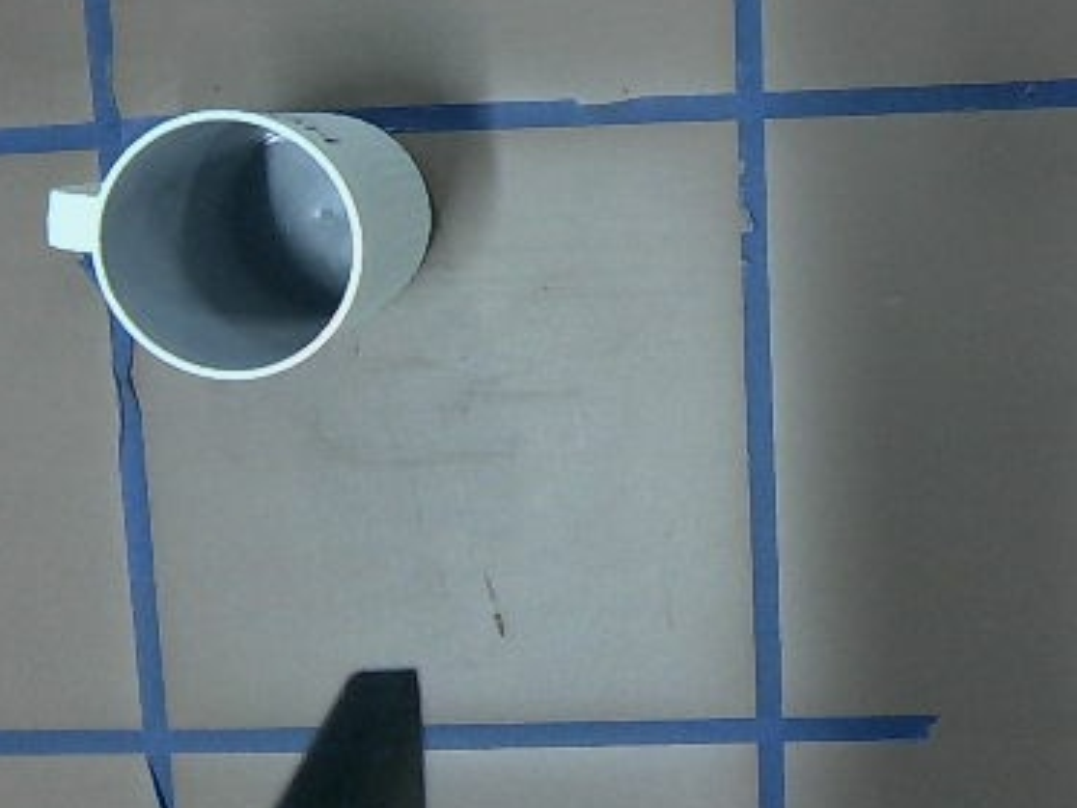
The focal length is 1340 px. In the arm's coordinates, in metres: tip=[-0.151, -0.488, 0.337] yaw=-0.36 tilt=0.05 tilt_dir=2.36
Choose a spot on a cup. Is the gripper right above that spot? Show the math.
Cup: at (241, 233)
Where the gripper would land: (790, 297)
Offset right in the picture ≈ -0.205 m
Offset up in the picture ≈ 0.024 m
Picture right, in the arm's axes = (cos(yaw), sin(yaw)) = (cos(-0.36), sin(-0.36)) = (0.936, -0.352)
Picture up, in the arm's axes = (-sin(yaw), cos(yaw)) = (0.352, 0.936)
Move = offset right × picture right + offset up × picture up = -0.205 × (0.936, -0.352) + 0.024 × (0.352, 0.936) = (-0.183, 0.095) m
Goal = tip + move = (-0.151, -0.488) + (-0.183, 0.095) = (-0.334, -0.393) m
Length of the move = √((-0.183)² + 0.095²) = 0.206 m
Lined up (within 0.02 m)? 0.206 ≥ 0.02, so no
